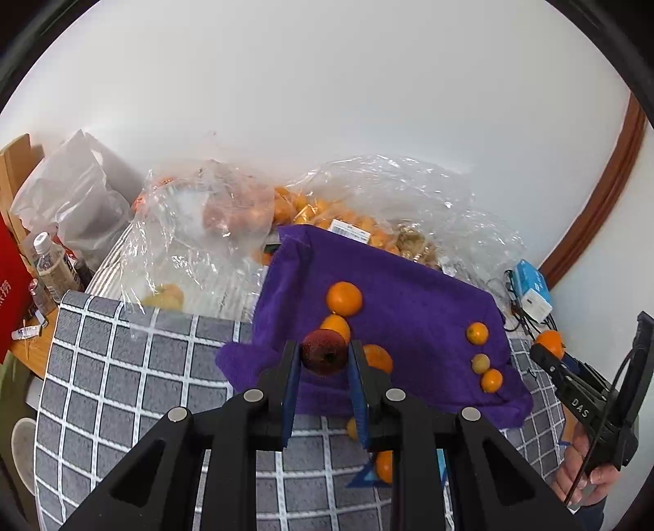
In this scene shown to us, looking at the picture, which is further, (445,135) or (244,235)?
(445,135)

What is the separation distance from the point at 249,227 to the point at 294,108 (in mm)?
206

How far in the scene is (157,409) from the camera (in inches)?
6.36

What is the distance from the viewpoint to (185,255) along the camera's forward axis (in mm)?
243

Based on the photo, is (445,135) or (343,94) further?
(445,135)

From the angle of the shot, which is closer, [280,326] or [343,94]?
[280,326]

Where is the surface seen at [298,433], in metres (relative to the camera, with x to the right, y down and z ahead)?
(-0.021, 0.130, 0.190)

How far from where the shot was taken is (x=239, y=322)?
238mm

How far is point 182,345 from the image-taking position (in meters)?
0.203

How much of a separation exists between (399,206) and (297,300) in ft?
0.775

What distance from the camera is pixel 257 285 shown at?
0.272m

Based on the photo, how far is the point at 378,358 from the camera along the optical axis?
22.4 centimetres

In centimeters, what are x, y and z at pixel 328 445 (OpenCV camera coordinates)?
(0.5, 14.3, 18.9)

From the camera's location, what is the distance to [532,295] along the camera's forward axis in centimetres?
40.6

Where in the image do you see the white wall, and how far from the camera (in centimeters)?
(327, 81), 27.9 centimeters

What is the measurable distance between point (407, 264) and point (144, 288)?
329 millimetres

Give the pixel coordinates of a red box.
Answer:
[12, 294]

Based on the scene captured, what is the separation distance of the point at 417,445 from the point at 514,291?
0.574m

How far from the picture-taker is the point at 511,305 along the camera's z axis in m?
0.423

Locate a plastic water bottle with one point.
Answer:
[52, 261]

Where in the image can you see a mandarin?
(550, 341)

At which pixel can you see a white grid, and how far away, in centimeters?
(134, 367), 17.3 centimeters

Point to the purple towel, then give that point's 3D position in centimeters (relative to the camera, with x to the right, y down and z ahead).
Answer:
[409,286], at (12.4, 0.5, 34.6)
